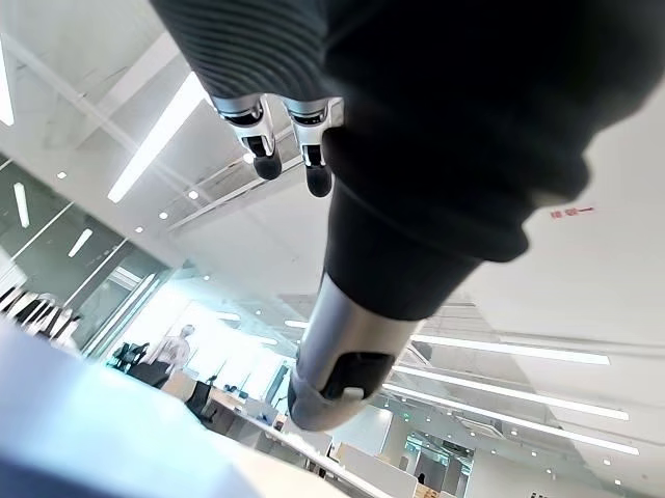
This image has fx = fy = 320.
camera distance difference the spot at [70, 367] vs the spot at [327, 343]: 6.2 inches.
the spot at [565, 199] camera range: 2.4 inches.
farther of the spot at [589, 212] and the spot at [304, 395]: The spot at [589, 212].
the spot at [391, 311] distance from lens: 2.8 inches.
